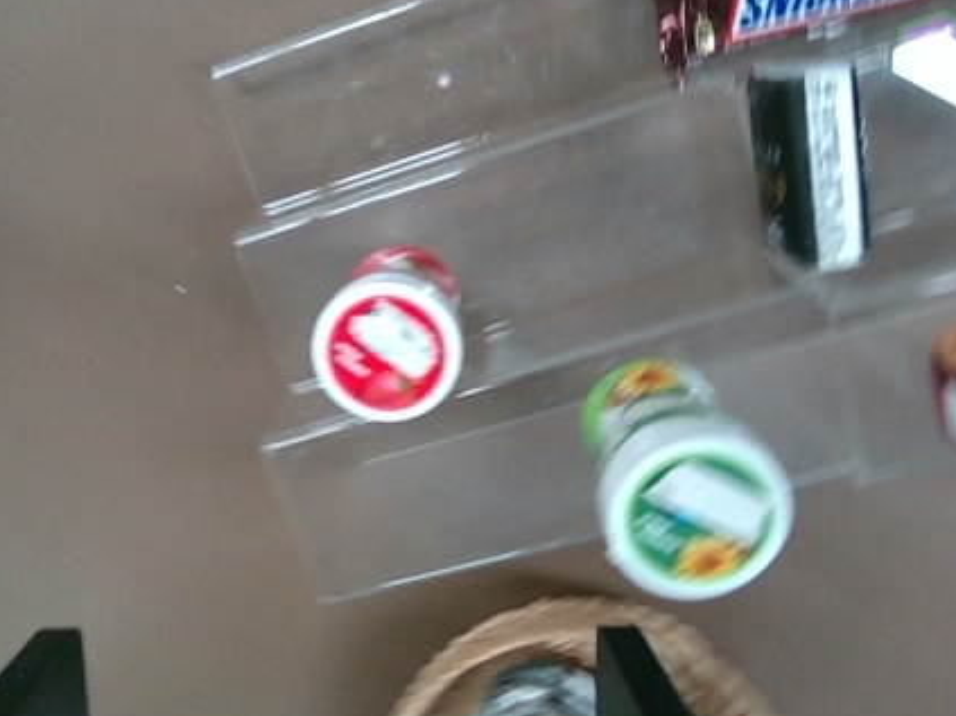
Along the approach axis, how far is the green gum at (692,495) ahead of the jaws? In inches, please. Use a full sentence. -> The approach-axis offset between the TCP and the green gum at (692,495) is 4.4 inches.
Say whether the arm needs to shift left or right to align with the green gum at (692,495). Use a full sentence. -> To center on the green gum at (692,495), the arm must translate right.
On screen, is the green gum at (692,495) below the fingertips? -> No.
